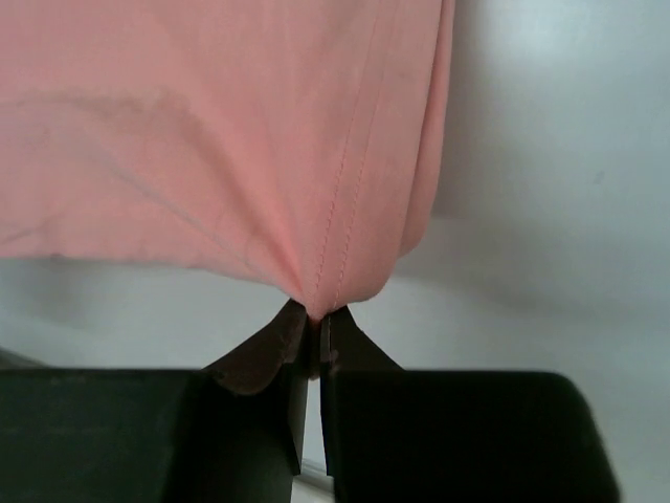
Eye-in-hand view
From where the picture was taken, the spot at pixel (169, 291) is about 41.4 centimeters away.
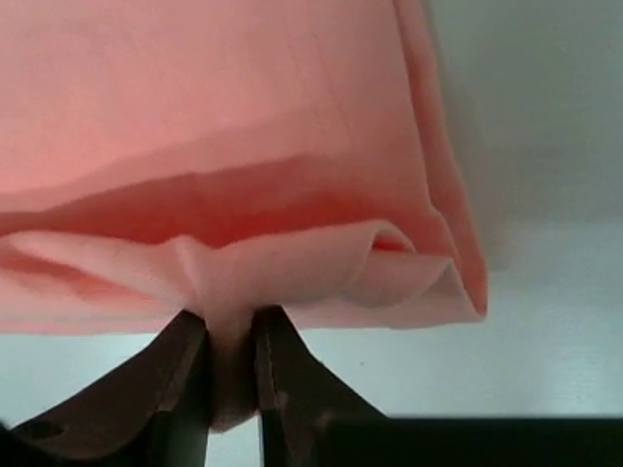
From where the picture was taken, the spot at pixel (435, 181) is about 15.9 centimeters away.
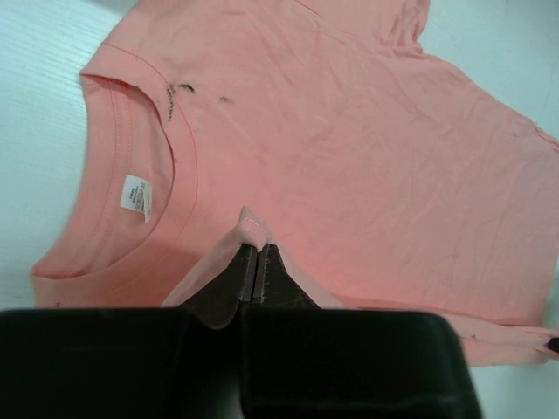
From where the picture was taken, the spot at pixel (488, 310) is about 46.3 centimeters away.
